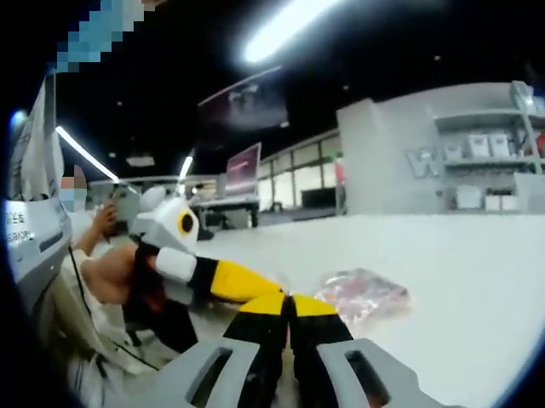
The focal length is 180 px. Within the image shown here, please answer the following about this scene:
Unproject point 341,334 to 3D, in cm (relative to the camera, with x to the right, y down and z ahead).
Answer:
(2.5, 5.2, 6.1)

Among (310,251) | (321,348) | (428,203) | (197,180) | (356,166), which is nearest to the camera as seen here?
(321,348)

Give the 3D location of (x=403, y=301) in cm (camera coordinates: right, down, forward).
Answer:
(10.3, 7.7, 11.7)

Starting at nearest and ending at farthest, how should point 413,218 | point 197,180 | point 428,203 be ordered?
point 413,218
point 428,203
point 197,180

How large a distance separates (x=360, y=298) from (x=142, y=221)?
204mm

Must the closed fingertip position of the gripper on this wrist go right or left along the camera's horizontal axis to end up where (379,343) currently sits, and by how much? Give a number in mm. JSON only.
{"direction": "right", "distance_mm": 57}

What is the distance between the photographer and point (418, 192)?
2.13 m

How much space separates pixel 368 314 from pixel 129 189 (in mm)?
6681

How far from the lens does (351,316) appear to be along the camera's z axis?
0.374 feet

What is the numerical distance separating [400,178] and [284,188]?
10.886 feet

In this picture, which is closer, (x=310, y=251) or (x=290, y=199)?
(x=310, y=251)

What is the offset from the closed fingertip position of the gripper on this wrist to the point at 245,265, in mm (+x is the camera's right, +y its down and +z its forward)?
(-76, 36, 164)

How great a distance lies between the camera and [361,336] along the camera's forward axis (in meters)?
0.10

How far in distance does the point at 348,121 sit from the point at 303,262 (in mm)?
3256

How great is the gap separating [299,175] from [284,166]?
0.62 metres

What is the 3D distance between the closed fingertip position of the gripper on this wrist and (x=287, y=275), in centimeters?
12.2

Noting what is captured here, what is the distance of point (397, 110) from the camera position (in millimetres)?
2168

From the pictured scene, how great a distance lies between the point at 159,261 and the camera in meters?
0.12

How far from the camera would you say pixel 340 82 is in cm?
225.5

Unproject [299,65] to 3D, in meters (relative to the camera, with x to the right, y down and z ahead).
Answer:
(0.217, -2.087, 1.936)

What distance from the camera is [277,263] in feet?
1.00

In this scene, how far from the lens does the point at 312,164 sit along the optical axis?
441.5 cm

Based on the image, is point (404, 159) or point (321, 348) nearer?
point (321, 348)

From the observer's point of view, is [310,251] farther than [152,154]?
No

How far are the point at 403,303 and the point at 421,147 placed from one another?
2.90 metres

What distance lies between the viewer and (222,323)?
0.411 feet

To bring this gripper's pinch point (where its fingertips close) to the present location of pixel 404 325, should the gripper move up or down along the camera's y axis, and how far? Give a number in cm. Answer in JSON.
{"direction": "down", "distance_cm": 3.7}
